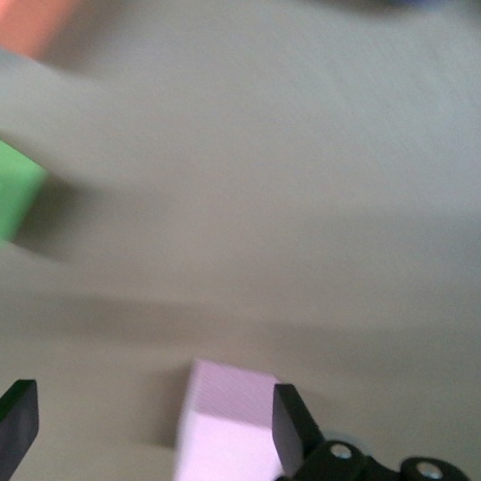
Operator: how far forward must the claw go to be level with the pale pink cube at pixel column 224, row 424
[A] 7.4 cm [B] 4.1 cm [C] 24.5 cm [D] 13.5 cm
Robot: [A]
